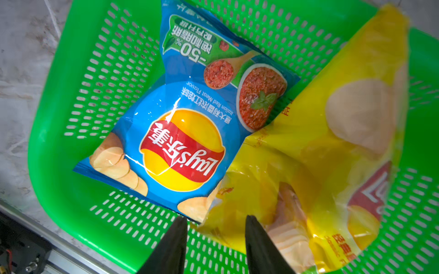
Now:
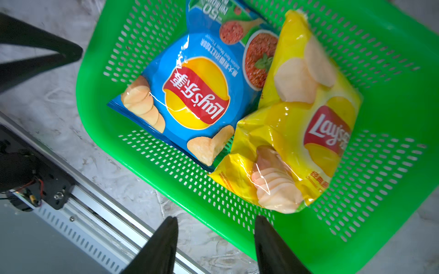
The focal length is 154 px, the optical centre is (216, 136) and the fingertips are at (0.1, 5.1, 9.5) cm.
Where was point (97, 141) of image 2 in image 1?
[59, 223]
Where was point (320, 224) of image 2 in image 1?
out of view
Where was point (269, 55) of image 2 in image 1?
[267, 92]
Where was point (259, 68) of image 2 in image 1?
[256, 109]
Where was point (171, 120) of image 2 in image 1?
[154, 184]
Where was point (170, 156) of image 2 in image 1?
[158, 219]
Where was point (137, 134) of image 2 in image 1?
[116, 197]
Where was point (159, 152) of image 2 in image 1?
[145, 217]
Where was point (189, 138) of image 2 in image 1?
[180, 200]
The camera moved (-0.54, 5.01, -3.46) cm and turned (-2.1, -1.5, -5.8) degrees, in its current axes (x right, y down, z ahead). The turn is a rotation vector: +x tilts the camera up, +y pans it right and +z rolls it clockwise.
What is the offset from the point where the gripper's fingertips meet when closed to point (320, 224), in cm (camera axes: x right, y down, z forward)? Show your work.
In image 1: out of view, so can't triangulate
Estimated depth ≈ 20.8 cm
Right of the camera ≈ 14.2 cm
Down from the camera ≈ 11.1 cm
Offset = (right, down, depth) − fingertips = (14.2, 11.1, 20.8) − (0.1, 5.1, 9.5) = (14.1, 6.0, 11.3) cm
Between the fingers? no
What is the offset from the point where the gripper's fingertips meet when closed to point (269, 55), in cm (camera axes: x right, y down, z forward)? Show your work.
In image 1: (267, 92)
Lens distortion: small, but non-square pixels can throw off triangulation
Estimated depth ≈ 18.5 cm
Right of the camera ≈ 6.5 cm
Down from the camera ≈ -9.0 cm
Offset = (right, down, depth) − fingertips = (6.5, -9.0, 18.5) − (0.1, 5.1, 9.5) = (6.4, -14.1, 9.0) cm
Between the fingers? no
